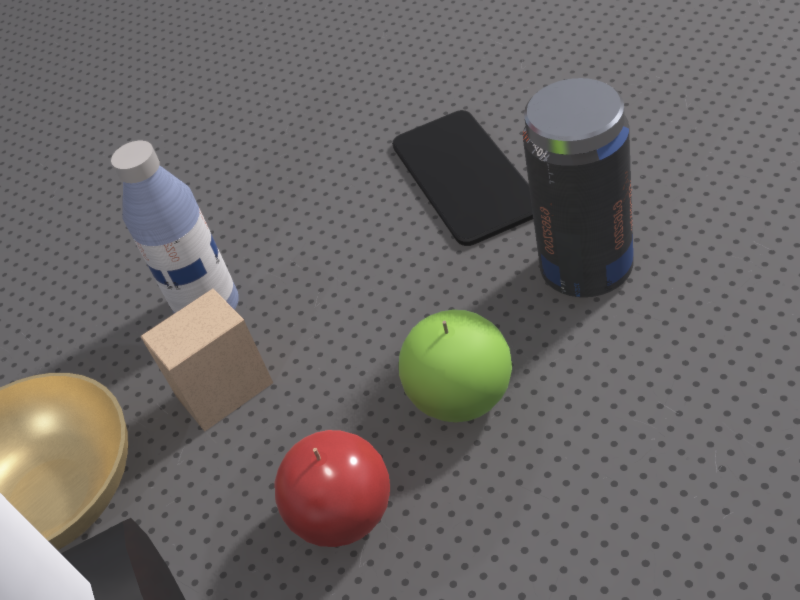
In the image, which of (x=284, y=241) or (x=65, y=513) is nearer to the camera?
(x=65, y=513)

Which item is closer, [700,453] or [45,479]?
[700,453]

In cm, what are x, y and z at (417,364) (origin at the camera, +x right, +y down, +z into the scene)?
(1.1, 4.1, 64.3)

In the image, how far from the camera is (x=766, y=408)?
2.106 ft

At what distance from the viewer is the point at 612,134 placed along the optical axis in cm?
62.9

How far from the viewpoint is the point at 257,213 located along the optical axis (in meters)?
0.87

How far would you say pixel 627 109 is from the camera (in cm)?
86.6

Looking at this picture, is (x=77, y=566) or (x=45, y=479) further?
(x=45, y=479)

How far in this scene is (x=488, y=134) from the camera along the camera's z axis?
880 mm

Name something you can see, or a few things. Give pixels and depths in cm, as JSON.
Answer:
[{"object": "box", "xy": [208, 358], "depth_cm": 68.2}, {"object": "bottle", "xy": [170, 229], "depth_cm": 71.2}]

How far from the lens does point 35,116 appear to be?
1.04 meters

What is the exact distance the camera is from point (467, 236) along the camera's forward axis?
0.79 metres

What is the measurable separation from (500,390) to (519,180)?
9.18 inches

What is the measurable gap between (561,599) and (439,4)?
2.175 feet

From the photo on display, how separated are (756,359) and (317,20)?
611mm

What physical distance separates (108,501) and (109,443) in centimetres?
6.3

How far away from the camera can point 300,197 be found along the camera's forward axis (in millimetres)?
872

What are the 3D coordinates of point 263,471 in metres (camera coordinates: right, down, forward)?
(-0.093, 0.117, 0.685)
